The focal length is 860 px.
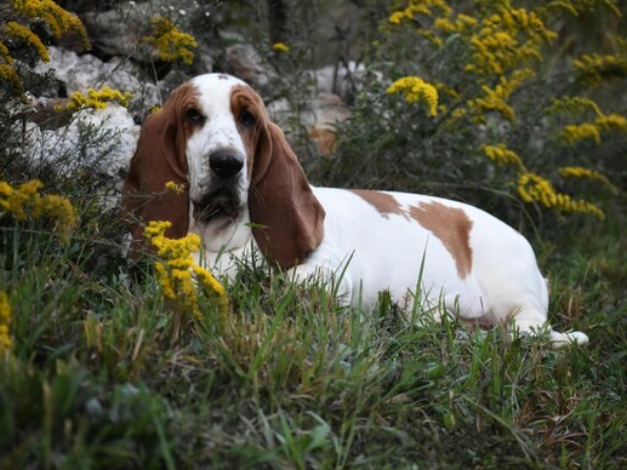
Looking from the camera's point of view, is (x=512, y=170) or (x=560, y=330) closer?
(x=560, y=330)

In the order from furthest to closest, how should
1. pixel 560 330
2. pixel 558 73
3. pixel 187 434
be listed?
1. pixel 558 73
2. pixel 560 330
3. pixel 187 434

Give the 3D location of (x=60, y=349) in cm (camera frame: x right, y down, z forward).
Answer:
(-70, 32, 240)

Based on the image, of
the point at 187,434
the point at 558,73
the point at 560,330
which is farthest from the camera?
the point at 558,73

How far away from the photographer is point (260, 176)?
3762mm

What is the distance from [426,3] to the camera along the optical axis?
229 inches

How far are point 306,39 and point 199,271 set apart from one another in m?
3.39

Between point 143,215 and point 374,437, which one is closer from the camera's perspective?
point 374,437

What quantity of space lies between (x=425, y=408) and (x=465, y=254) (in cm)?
168

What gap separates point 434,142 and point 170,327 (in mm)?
3204

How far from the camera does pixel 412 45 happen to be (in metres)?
6.32

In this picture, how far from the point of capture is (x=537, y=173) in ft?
21.4

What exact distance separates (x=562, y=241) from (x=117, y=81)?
3.45 m

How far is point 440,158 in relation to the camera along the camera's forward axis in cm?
558

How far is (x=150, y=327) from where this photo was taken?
2.65m

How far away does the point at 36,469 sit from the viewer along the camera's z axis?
1.99 metres

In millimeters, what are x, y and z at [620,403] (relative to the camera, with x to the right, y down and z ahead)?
(1237, 682, 3464)

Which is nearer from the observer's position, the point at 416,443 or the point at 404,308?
the point at 416,443

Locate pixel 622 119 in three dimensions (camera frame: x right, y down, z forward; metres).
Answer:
(2.32, -0.87, 6.44)

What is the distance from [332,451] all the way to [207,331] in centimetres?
56

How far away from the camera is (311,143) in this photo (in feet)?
17.5

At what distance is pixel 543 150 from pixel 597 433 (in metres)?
3.84

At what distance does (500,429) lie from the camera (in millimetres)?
2922
